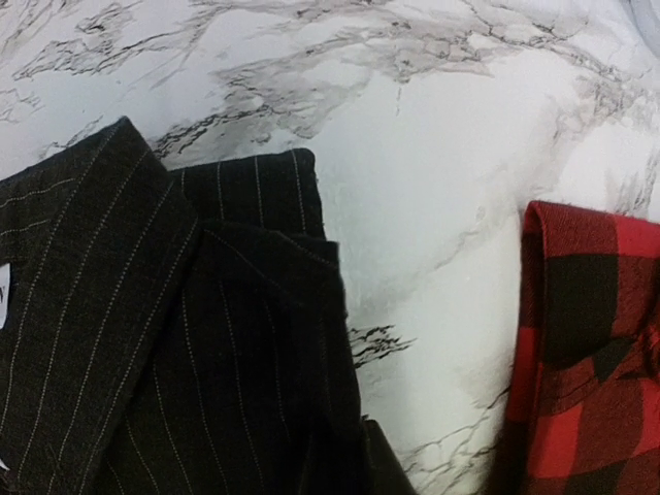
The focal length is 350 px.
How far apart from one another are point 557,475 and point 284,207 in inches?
5.18

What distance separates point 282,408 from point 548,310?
0.324 feet

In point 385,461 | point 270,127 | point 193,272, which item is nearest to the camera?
point 385,461

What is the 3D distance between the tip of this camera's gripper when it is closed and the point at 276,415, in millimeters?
22

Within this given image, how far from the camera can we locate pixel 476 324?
122 millimetres

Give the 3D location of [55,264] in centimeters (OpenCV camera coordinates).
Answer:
(-6.8, 0.2, 6.5)

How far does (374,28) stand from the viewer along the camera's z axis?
0.126m

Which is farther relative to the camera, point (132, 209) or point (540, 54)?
point (540, 54)

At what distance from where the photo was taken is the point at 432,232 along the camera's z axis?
0.122 metres

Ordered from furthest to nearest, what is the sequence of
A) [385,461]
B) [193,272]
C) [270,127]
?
[270,127] > [193,272] > [385,461]

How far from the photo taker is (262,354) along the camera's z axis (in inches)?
4.02

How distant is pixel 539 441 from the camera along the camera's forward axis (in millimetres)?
93

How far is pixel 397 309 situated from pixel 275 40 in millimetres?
115

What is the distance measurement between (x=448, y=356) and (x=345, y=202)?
0.220 feet

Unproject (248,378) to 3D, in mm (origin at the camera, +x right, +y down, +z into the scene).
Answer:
(-28, 39, 101)

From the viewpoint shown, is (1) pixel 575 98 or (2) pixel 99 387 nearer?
(2) pixel 99 387

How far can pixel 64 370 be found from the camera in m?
0.068

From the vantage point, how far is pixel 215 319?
9.9 cm

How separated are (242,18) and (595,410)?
208mm

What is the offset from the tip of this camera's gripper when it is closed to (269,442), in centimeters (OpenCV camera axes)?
(-2.3, 0.9, 0.9)

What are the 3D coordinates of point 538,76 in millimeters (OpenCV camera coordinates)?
(98, -86, 135)

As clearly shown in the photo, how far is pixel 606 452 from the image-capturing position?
3.53 inches

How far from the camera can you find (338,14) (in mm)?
124

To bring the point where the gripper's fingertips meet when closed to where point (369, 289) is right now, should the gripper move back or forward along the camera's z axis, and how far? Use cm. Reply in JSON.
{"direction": "forward", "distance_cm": 2.6}

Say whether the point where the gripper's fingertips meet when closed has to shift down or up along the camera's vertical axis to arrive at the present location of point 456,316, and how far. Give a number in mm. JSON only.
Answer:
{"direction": "up", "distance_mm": 30}

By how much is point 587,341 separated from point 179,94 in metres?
0.184

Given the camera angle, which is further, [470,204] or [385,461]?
[470,204]
